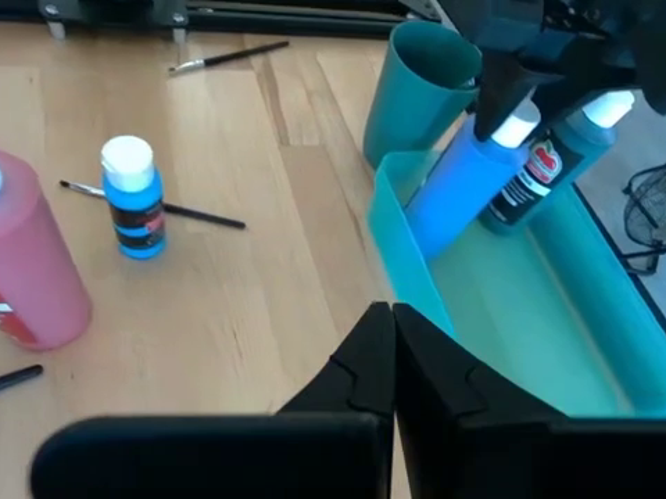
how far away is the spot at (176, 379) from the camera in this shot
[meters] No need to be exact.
The depth is 0.30 meters.
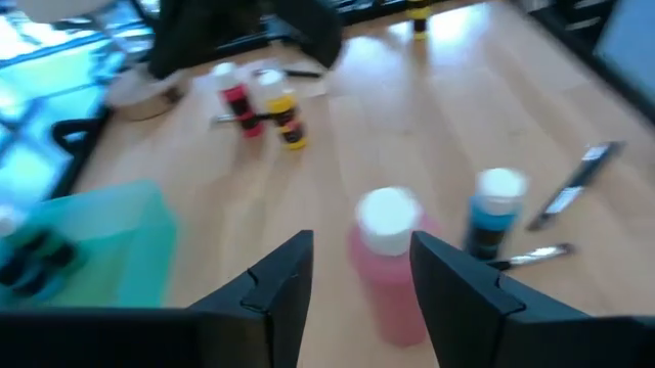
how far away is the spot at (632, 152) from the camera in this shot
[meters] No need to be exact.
The depth is 0.33 meters.
